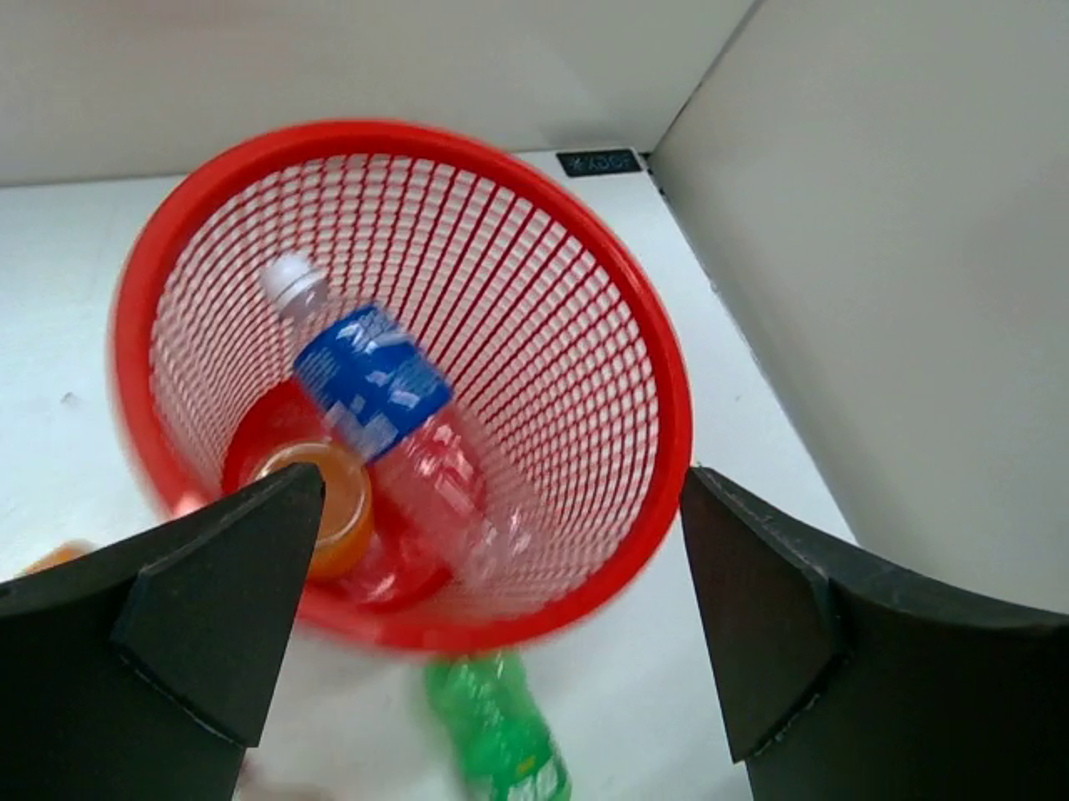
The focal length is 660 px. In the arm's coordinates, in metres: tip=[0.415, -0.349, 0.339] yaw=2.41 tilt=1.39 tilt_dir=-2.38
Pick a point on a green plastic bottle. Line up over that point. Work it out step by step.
Green plastic bottle: pixel (480, 696)
Spot straight below the gripper: (300, 653)
Gap right in the picture ~ 0.101 m
Gap up in the picture ~ -0.024 m
Picture right, in the arm's axes = (cos(yaw), sin(yaw)) = (cos(2.41), sin(2.41)) = (-0.744, 0.668)
Picture up, in the arm's axes = (-sin(yaw), cos(yaw)) = (-0.668, -0.744)
Move = gap right * picture right + gap up * picture up = 0.101 * (-0.744, 0.668) + (-0.024) * (-0.668, -0.744) = (-0.059, 0.085) m
New position = tip + move = (0.415, -0.349) + (-0.059, 0.085) = (0.356, -0.264) m
Length of the move = sqrt((-0.059)**2 + 0.085**2) = 0.103 m
Lined up to begin with (within 0.02 m)? 0.103 >= 0.02, so no
